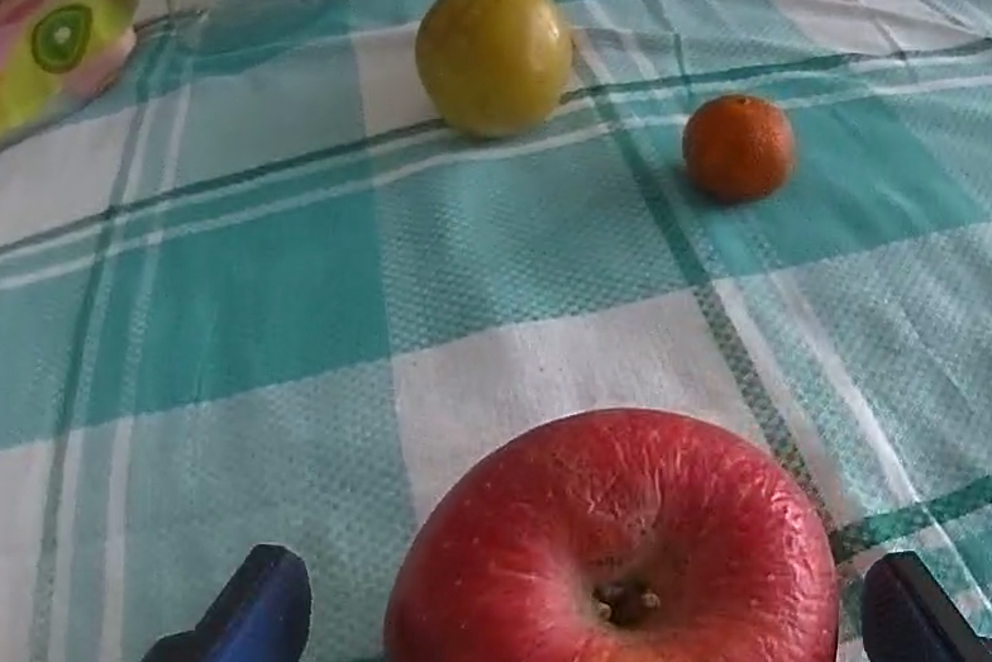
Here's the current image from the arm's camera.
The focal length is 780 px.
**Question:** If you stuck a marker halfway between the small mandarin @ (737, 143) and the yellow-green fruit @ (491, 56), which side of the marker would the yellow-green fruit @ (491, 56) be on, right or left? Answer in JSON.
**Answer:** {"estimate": "left"}

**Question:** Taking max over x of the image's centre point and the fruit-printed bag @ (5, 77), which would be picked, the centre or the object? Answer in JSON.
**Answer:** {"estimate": "the centre"}

